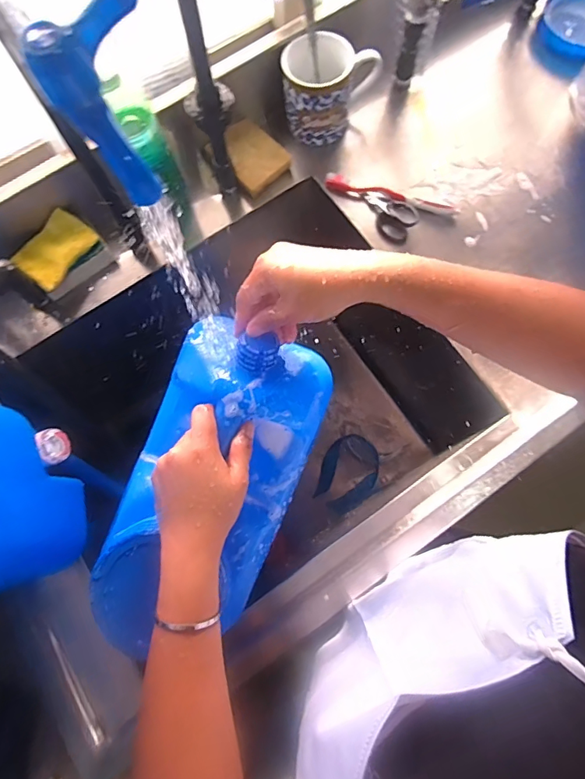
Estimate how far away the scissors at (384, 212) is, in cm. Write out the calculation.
Edge pixels: (346, 193), (409, 229)
Real size parallel to the image plane ≈ 10.0 cm
Size in pixels = √((409 - 346)² + (229 - 193)²) = 73 px
Focal length ≈ 450 px
Distance = focal length × real size / size in pixels = 450 × 10.0 / 73 = 61.6 cm
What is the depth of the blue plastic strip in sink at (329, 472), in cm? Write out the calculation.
Edge pixels: (345, 435), (345, 514)
Real size parallel to the image plane ≈ 15.4 cm
Size in pixels = 514 - 435 = 79 px
Distance = focal length × real size / size in pixels = 450 × 15.4 / 79 = 87.7 cm
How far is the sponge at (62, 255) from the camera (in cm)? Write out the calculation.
Edge pixels: (83, 221), (31, 279)
Real size parallel to the image plane ≈ 10.2 cm
Size in pixels = √((83 - 31)² + (279 - 221)²) = 78 px
Distance = focal length × real size / size in pixels = 450 × 10.2 / 78 = 58.8 cm
